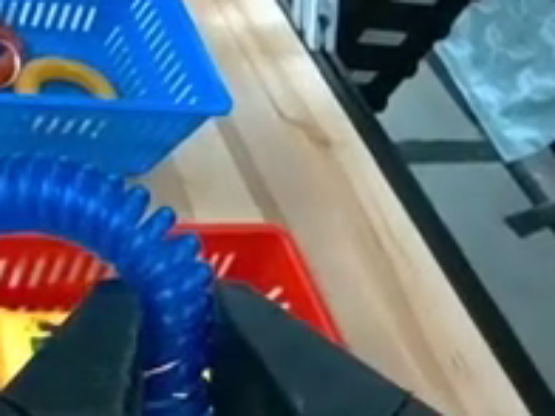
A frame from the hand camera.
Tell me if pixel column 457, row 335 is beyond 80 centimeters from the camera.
no

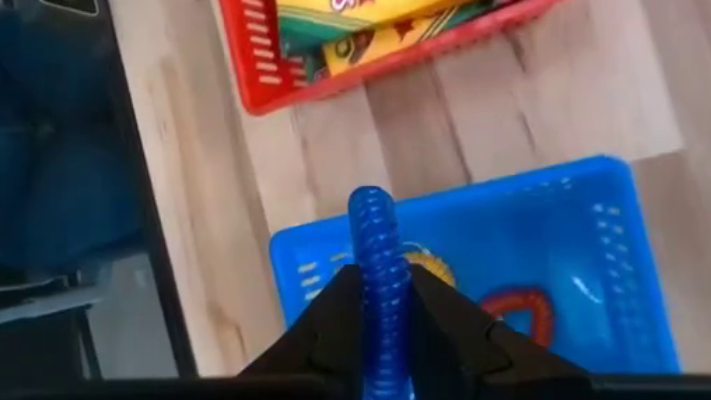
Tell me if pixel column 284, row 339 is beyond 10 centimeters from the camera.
no

